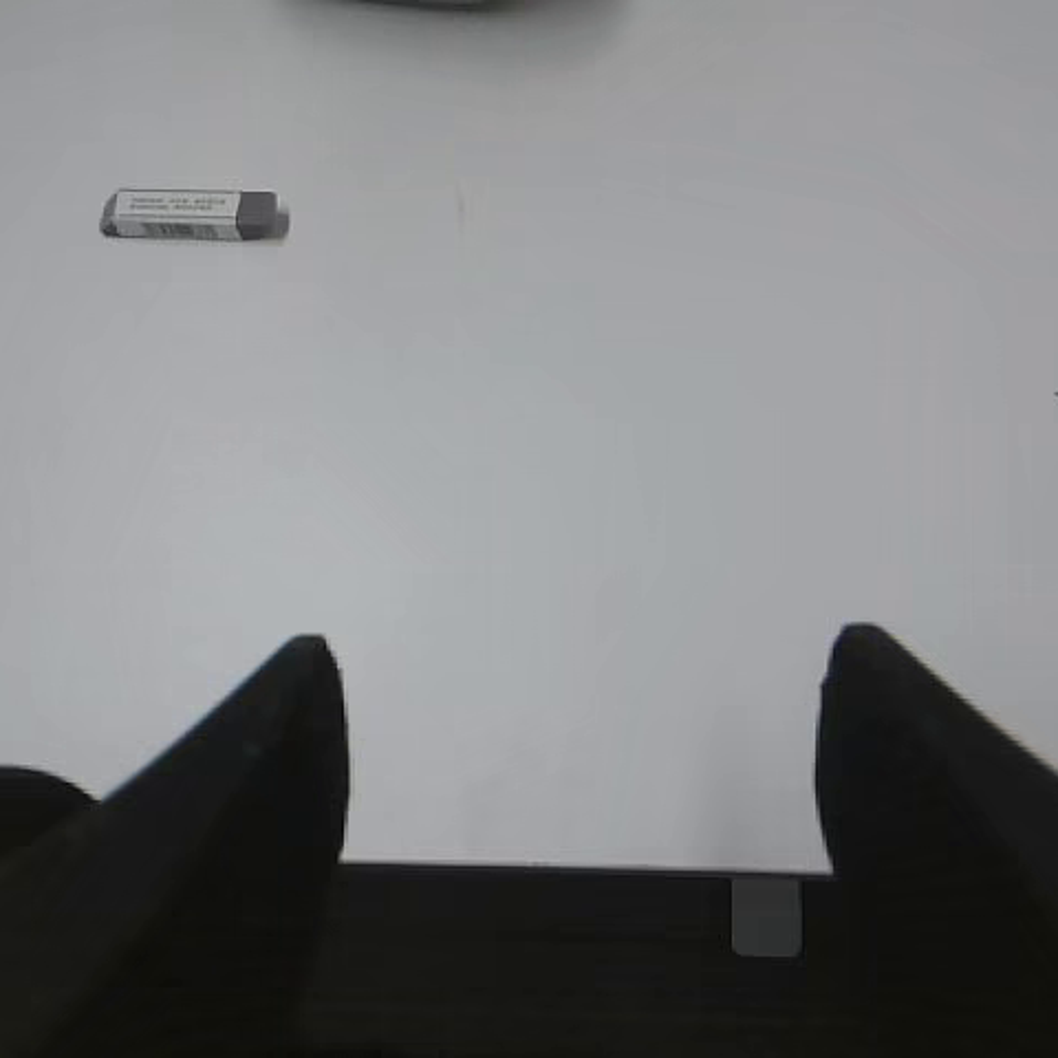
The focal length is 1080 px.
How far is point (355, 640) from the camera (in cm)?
32.9
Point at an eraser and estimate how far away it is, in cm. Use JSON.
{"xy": [137, 214], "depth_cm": 38.8}
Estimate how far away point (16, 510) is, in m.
0.35
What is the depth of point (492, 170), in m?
0.41
